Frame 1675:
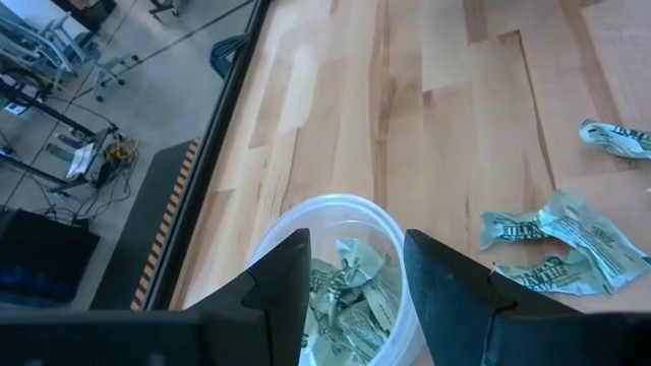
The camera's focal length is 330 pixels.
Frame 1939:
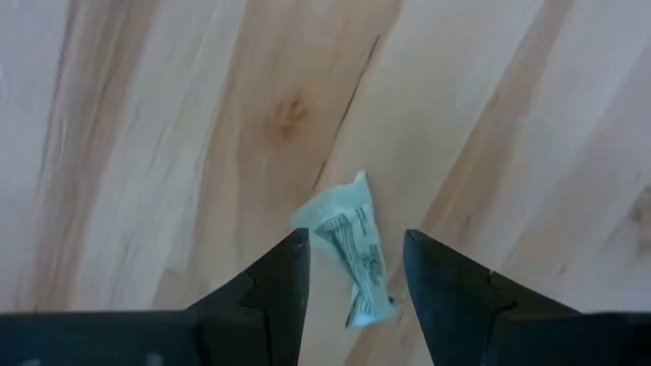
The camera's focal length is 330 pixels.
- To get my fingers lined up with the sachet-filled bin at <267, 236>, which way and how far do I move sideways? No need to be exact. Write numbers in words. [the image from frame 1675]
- five centimetres left
